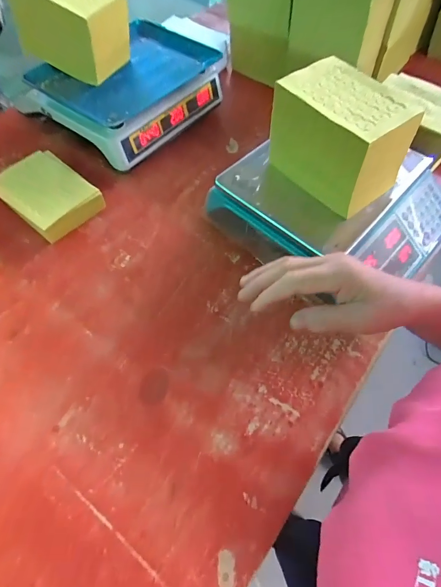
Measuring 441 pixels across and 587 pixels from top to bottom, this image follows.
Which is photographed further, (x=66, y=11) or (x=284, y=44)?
(x=284, y=44)

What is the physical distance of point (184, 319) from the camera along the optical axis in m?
0.527

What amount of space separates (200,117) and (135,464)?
67.2 cm

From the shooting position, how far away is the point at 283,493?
0.413 meters

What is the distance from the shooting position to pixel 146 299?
0.540 meters

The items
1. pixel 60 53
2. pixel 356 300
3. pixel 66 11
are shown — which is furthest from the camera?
pixel 60 53

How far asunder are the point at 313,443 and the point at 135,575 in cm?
25.0

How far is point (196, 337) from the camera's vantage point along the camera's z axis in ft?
1.681

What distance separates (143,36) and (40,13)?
0.211 m

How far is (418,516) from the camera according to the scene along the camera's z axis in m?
0.213

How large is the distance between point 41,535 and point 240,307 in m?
0.371

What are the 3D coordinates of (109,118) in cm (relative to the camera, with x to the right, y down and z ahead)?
(-18.5, -29.3, 57.8)

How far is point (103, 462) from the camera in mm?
426

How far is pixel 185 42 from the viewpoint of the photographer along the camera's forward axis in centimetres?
72.3

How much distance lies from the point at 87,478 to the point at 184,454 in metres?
0.117

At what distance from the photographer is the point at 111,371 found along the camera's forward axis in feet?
1.584

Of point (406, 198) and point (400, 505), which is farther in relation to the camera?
point (406, 198)

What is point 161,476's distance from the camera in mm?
419

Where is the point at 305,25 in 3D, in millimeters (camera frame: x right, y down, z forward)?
(217, -680, 880)

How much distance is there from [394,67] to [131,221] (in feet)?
2.588

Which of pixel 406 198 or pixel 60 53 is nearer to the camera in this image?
pixel 406 198

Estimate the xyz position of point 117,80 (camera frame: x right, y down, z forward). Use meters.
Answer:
(-0.198, -0.410, 0.666)

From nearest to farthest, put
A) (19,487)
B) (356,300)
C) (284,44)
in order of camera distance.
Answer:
1. (356,300)
2. (19,487)
3. (284,44)
